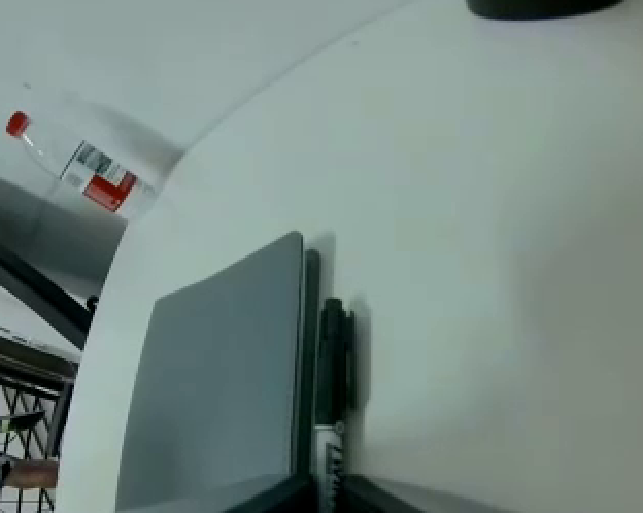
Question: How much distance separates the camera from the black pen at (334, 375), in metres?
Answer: 0.116

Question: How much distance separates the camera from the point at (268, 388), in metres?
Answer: 0.117

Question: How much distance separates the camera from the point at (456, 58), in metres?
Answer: 0.194

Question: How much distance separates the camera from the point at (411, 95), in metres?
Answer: 0.197

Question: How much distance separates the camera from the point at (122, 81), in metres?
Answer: 0.374

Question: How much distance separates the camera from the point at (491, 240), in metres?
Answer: 0.114

